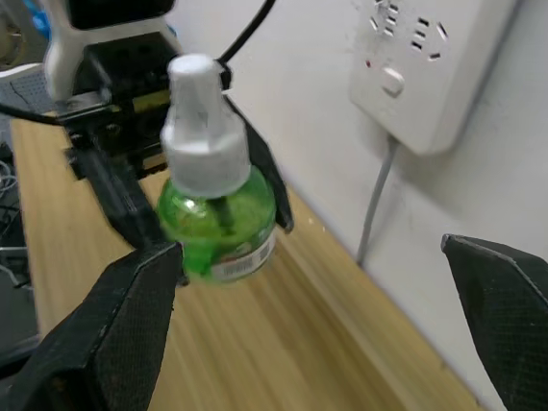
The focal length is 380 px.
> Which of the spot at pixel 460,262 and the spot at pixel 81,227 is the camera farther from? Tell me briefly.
The spot at pixel 81,227, I'd say.
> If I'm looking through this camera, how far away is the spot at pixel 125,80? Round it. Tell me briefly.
Roughly 6 inches.
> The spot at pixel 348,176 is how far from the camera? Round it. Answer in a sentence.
I'd estimate 14 inches.
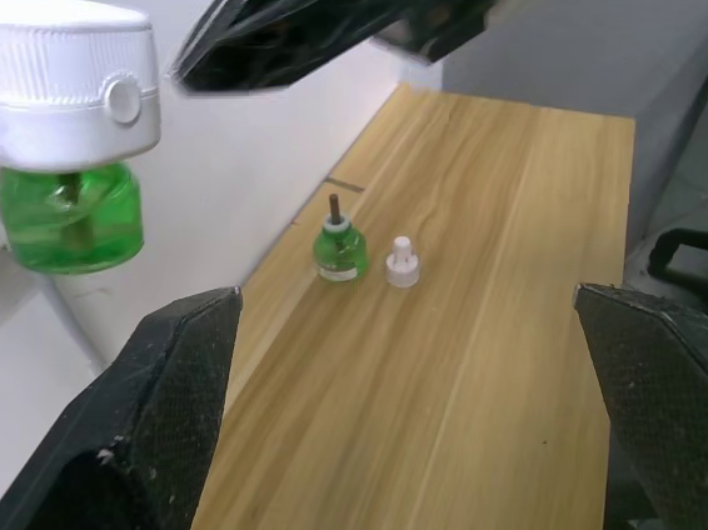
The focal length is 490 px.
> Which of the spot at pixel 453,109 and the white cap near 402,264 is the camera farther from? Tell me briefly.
The spot at pixel 453,109, I'd say.
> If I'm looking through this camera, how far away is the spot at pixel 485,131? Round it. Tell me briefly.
Roughly 23 inches.
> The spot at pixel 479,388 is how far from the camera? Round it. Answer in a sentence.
I'd estimate 13 inches.
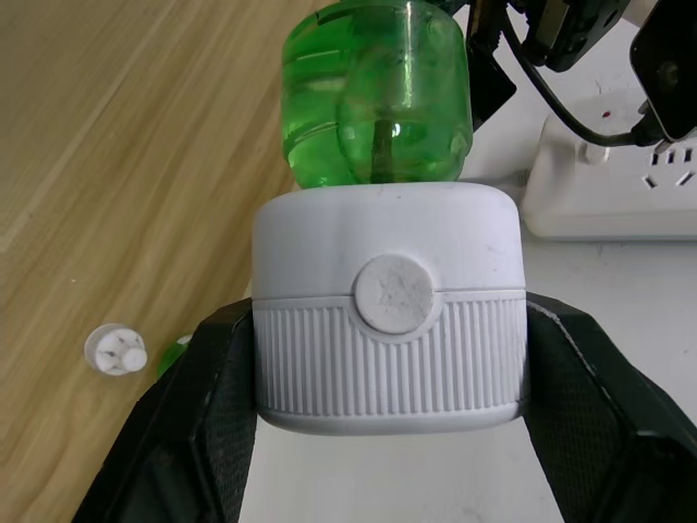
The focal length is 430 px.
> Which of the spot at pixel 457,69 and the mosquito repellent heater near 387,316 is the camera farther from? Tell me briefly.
The spot at pixel 457,69, I'd say.
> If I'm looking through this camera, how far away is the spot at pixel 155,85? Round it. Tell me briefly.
Roughly 10 inches.
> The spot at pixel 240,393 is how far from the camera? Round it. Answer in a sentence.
I'd estimate 3 inches.
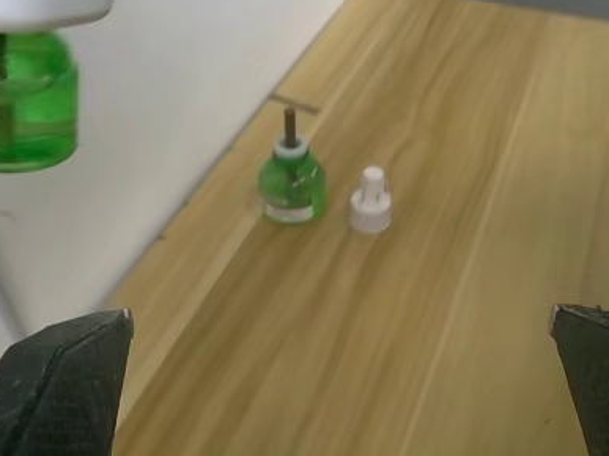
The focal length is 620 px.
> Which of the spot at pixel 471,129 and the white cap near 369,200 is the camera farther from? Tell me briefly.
The spot at pixel 471,129, I'd say.
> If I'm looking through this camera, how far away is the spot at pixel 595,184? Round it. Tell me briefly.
Roughly 17 inches.
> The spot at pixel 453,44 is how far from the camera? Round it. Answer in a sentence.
I'd estimate 23 inches.
